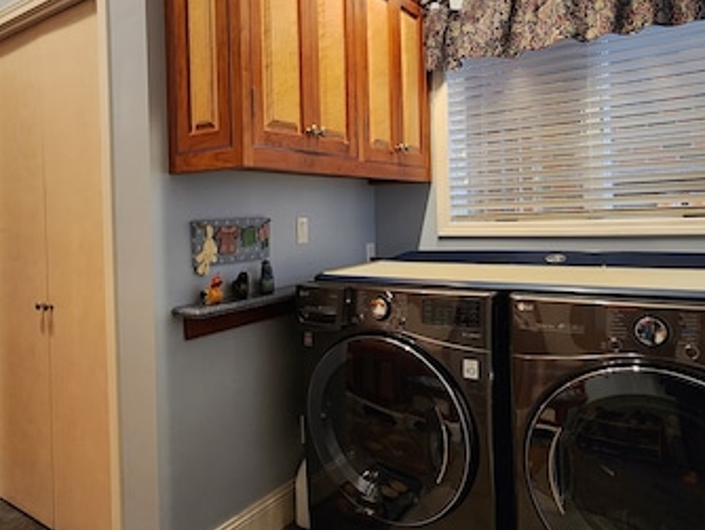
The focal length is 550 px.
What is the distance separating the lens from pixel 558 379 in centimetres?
149

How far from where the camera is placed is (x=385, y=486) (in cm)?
180

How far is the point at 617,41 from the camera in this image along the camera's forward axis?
2.21m

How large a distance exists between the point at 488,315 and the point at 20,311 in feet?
6.14

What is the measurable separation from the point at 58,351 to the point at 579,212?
2.16 meters

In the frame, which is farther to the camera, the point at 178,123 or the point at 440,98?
the point at 440,98

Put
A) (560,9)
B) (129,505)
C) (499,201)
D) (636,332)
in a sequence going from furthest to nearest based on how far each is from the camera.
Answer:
(499,201) → (560,9) → (129,505) → (636,332)

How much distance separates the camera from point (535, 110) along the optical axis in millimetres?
2377

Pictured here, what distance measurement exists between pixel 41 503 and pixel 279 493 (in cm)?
99

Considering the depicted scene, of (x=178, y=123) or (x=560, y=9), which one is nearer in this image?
(x=178, y=123)

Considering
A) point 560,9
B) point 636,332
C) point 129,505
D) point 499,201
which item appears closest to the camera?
point 636,332

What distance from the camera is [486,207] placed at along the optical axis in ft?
8.24

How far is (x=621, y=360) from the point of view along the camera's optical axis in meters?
1.42

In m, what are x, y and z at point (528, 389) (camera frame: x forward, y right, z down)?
(1.53, 0.45, 0.32)

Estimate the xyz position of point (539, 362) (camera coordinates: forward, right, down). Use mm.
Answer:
(1509, 468, 242)

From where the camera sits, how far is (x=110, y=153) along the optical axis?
1646 millimetres

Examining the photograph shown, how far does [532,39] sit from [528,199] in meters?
0.65

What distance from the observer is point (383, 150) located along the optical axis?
84.6 inches

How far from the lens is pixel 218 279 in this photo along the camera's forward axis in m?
1.78

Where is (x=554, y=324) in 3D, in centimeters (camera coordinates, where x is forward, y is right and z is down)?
(148, 50, 14)

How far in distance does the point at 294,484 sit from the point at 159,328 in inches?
38.2

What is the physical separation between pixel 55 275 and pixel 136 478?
83 cm

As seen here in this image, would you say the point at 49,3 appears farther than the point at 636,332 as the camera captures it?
Yes
